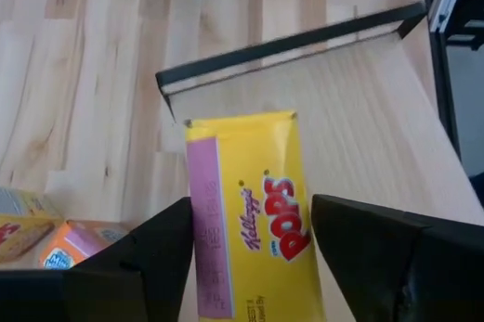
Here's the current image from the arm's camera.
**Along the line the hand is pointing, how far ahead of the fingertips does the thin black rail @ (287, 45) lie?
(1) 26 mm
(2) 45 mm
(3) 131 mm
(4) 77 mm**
3

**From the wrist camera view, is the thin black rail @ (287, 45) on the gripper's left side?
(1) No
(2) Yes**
1

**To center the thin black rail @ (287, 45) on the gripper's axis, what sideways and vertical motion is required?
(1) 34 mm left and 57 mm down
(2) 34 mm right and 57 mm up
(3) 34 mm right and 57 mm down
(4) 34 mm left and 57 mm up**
2

